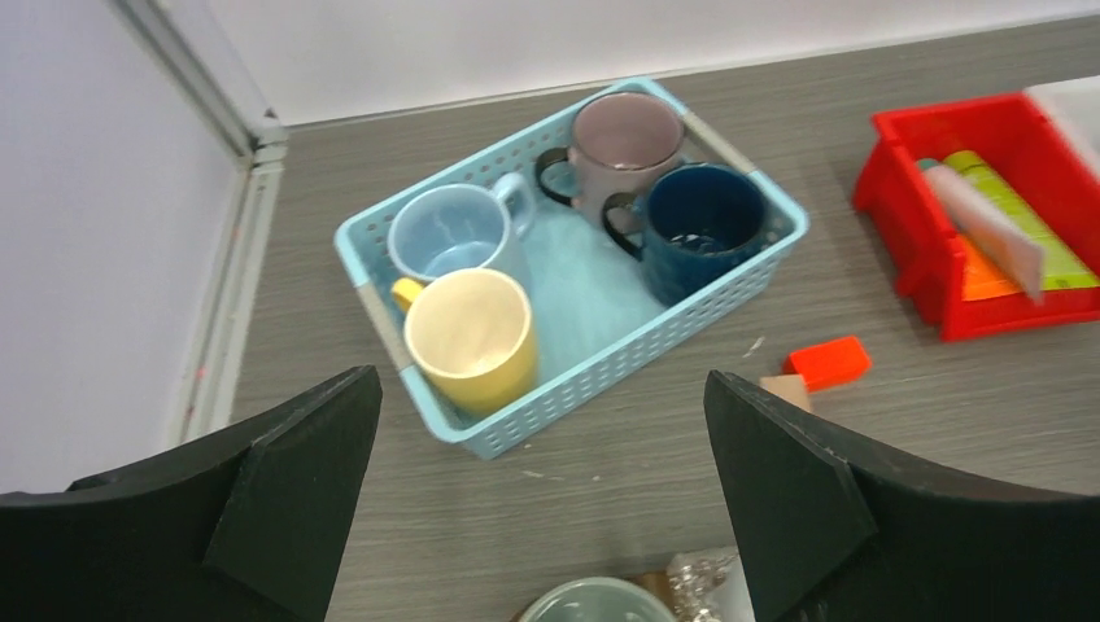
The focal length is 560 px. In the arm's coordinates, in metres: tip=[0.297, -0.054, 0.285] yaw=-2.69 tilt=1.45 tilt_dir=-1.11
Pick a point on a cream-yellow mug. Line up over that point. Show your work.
Cream-yellow mug: at (471, 340)
Spot straight below the gripper: (585, 556)
Offset right in the picture: about -0.065 m
Offset up in the picture: about 0.116 m
Picture right, in the arm's axes = (cos(yaw), sin(yaw)) = (cos(-2.69), sin(-2.69)) = (-0.900, -0.436)
Picture up, in the arm's axes = (-sin(yaw), cos(yaw)) = (0.436, -0.900)
Move = offset right * picture right + offset up * picture up = -0.065 * (-0.900, -0.436) + 0.116 * (0.436, -0.900) = (0.109, -0.076) m
New position = tip + move = (0.297, -0.054) + (0.109, -0.076) = (0.406, -0.130) m
Length of the move = sqrt(0.109^2 + (-0.076)^2) = 0.133 m
Lined up before the move (within 0.02 m)? 0.133 >= 0.02, so no
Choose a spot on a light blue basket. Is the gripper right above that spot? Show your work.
Light blue basket: at (490, 434)
Spot straight below the gripper: (585, 556)
Offset right in the picture: about -0.057 m
Offset up in the picture: about 0.066 m
Picture right, in the arm's axes = (cos(yaw), sin(yaw)) = (cos(-2.69), sin(-2.69)) = (-0.900, -0.436)
Picture up, in the arm's axes = (-sin(yaw), cos(yaw)) = (0.436, -0.900)
Move = offset right * picture right + offset up * picture up = -0.057 * (-0.900, -0.436) + 0.066 * (0.436, -0.900) = (0.080, -0.035) m
New position = tip + move = (0.297, -0.054) + (0.080, -0.035) = (0.377, -0.089) m
Length of the move = sqrt(0.080^2 + (-0.035)^2) = 0.087 m
Lined up (within 0.02 m)? 0.087 >= 0.02, so no
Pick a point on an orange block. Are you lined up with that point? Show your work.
Orange block: at (830, 363)
Spot straight below the gripper: (585, 556)
Offset right in the picture: about 0.180 m
Offset up in the picture: about 0.119 m
Picture right, in the arm's axes = (cos(yaw), sin(yaw)) = (cos(-2.69), sin(-2.69)) = (-0.900, -0.436)
Picture up, in the arm's axes = (-sin(yaw), cos(yaw)) = (0.436, -0.900)
Move = offset right * picture right + offset up * picture up = 0.180 * (-0.900, -0.436) + 0.119 * (0.436, -0.900) = (-0.110, -0.186) m
New position = tip + move = (0.297, -0.054) + (-0.110, -0.186) = (0.187, -0.240) m
Length of the move = sqrt((-0.110)^2 + (-0.186)^2) = 0.216 m
Lined up (within 0.02 m)? 0.216 >= 0.02, so no
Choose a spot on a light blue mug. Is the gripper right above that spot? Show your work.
Light blue mug: at (459, 226)
Spot straight below the gripper: (585, 556)
Offset right in the picture: about -0.089 m
Offset up in the picture: about 0.238 m
Picture right, in the arm's axes = (cos(yaw), sin(yaw)) = (cos(-2.69), sin(-2.69)) = (-0.900, -0.436)
Picture up, in the arm's axes = (-sin(yaw), cos(yaw)) = (0.436, -0.900)
Move = offset right * picture right + offset up * picture up = -0.089 * (-0.900, -0.436) + 0.238 * (0.436, -0.900) = (0.184, -0.175) m
New position = tip + move = (0.297, -0.054) + (0.184, -0.175) = (0.481, -0.229) m
Length of the move = sqrt(0.184^2 + (-0.175)^2) = 0.254 m
Lined up (within 0.02 m)? 0.254 >= 0.02, so no
